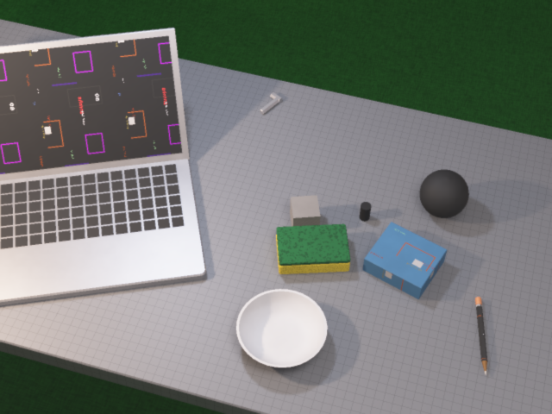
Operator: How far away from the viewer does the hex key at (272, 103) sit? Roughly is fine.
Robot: Depth: 1.5 metres.
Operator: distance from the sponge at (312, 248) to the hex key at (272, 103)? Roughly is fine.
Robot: 0.3 metres
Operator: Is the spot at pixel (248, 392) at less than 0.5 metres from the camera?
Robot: no
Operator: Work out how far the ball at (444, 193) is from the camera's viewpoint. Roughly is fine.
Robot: Somewhere near 1.3 metres.
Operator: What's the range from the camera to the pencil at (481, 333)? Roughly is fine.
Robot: Depth: 1.3 metres.
